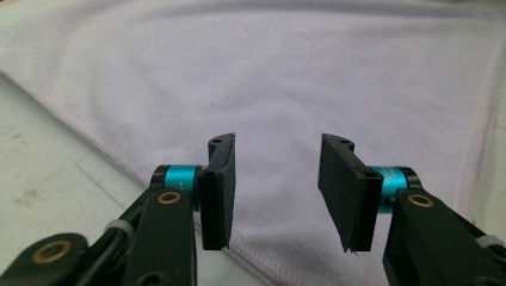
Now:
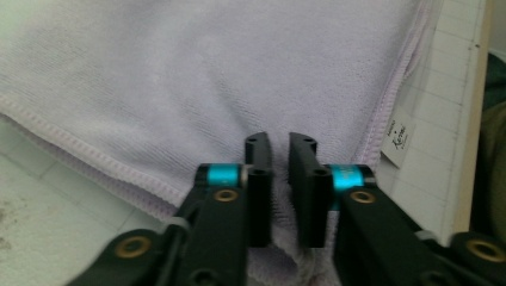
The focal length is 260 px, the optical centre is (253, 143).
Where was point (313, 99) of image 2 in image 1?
hidden
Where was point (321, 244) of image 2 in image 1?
on the gripper
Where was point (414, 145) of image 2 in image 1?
hidden
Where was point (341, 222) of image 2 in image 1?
on the gripper
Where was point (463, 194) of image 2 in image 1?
out of view
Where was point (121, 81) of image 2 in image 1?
hidden
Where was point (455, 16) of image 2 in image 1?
out of view
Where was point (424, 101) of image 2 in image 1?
[491, 197]
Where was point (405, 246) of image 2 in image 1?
on the gripper
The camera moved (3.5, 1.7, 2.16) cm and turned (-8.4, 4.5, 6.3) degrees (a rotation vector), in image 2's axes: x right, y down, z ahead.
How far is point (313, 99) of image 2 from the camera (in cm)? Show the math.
In image 1: hidden, so can't triangulate
Estimated depth ~ 12.7 cm
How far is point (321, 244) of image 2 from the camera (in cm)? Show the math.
In image 1: it moves with the camera, so can't triangulate
Estimated depth ~ 8.0 cm
